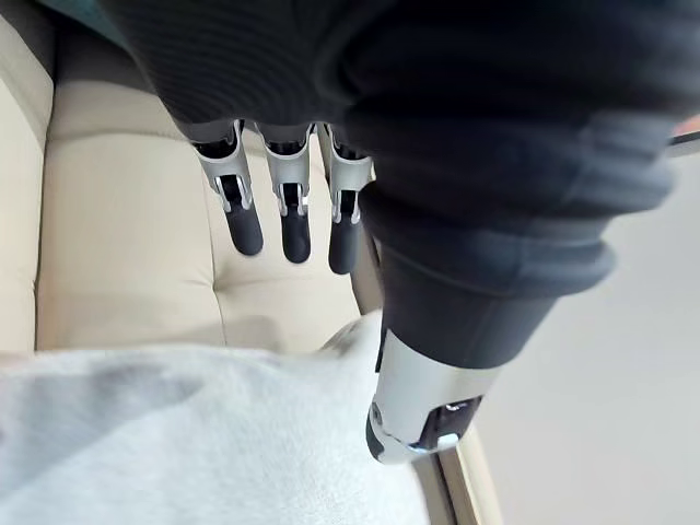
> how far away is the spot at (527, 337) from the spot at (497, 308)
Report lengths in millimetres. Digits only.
18
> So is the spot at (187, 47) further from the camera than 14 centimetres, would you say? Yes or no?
no
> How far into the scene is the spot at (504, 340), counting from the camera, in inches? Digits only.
2.6
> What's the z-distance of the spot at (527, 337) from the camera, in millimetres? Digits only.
72
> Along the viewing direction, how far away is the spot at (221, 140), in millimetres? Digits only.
116
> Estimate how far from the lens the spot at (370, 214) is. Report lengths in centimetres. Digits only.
6.5
